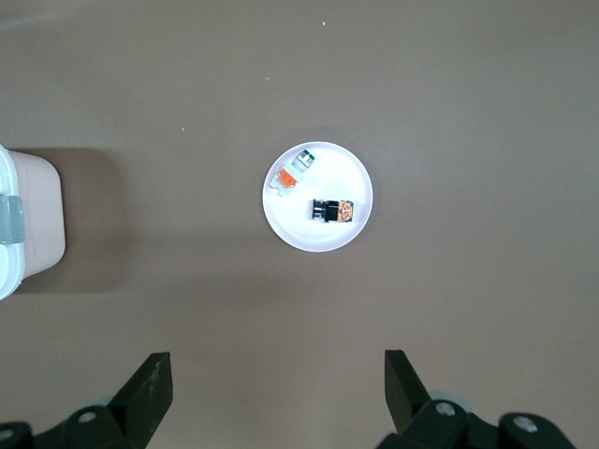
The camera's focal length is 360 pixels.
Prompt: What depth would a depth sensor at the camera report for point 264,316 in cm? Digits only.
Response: 64.9

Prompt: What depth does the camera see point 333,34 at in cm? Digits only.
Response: 59.7

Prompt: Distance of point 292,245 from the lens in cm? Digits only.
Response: 61.8

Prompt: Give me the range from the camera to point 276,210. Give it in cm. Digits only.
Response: 62.3

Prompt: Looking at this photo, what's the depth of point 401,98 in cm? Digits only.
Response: 60.4

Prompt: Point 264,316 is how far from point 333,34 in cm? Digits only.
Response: 49.8

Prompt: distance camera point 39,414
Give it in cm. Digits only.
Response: 67.9

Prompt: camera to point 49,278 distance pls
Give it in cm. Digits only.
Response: 65.2

